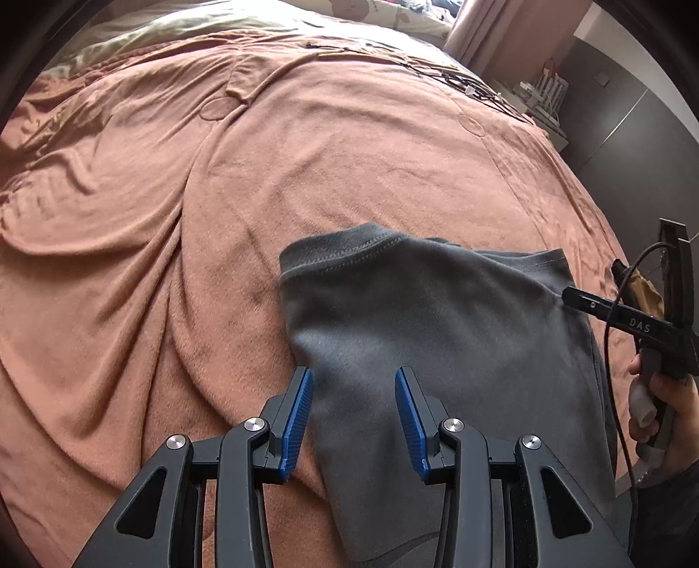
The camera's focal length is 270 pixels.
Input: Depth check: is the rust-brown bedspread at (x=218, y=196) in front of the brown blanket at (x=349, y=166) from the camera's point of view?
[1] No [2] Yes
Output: [2]
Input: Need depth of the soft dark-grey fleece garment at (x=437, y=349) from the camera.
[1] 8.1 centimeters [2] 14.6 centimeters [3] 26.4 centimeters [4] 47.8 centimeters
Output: [2]
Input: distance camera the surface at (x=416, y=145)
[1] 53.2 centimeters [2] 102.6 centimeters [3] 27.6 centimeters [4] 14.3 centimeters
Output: [3]
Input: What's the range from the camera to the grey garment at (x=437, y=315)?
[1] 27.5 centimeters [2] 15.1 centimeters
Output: [2]
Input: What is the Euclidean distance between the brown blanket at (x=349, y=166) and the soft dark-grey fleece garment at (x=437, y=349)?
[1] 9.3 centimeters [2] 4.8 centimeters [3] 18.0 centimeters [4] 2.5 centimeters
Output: [3]
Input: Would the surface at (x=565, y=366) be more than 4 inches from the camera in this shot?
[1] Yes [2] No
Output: [1]
